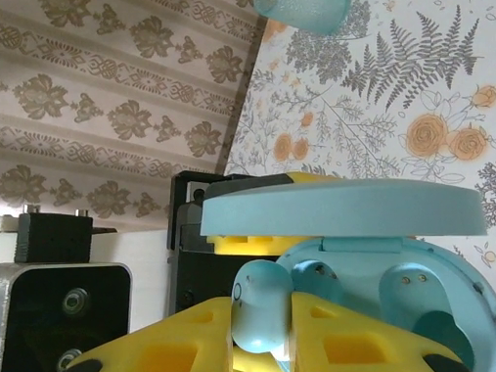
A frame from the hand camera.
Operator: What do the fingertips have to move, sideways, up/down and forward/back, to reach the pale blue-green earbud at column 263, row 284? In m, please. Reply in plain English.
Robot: The hand-frame displacement from the fingertips to the pale blue-green earbud at column 263, row 284 is 0.000 metres right, 0.011 metres up and 0.002 metres back.
